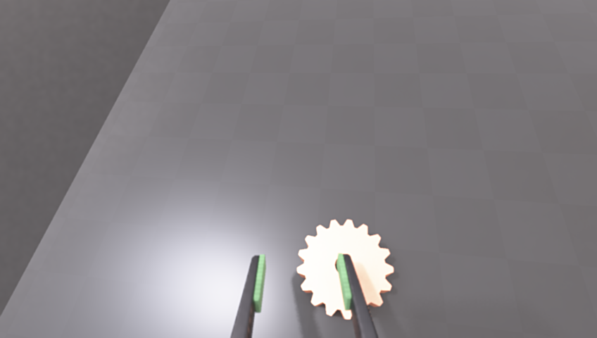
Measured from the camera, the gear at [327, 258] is 13.6 cm away.
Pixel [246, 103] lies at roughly 21.1 cm from the camera.
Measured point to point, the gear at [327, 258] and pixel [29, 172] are 179.1 cm apart.
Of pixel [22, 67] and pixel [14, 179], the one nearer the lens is pixel [14, 179].
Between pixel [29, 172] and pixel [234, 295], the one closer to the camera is pixel [234, 295].
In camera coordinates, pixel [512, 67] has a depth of 19.9 cm.
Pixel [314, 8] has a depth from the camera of 25.7 cm.
